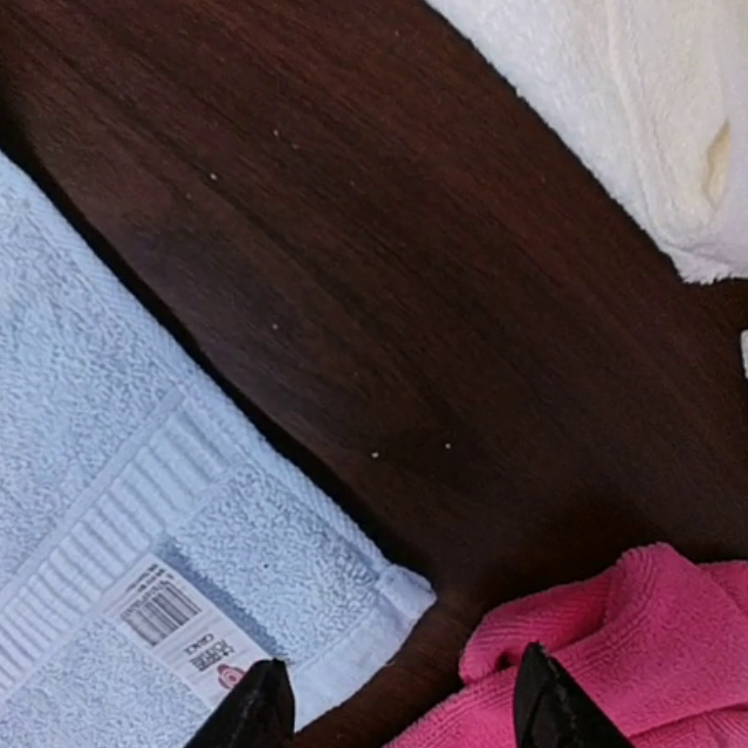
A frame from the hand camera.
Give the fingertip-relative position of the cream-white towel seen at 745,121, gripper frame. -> 6.2cm to the right / 9.9cm up / 3.1cm forward
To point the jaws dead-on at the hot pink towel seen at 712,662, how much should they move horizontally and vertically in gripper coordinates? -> 7.9cm to the right / 2.4cm down
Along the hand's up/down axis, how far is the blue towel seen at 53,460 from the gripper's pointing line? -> 2.0cm up
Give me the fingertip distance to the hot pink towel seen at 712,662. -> about 8.4cm
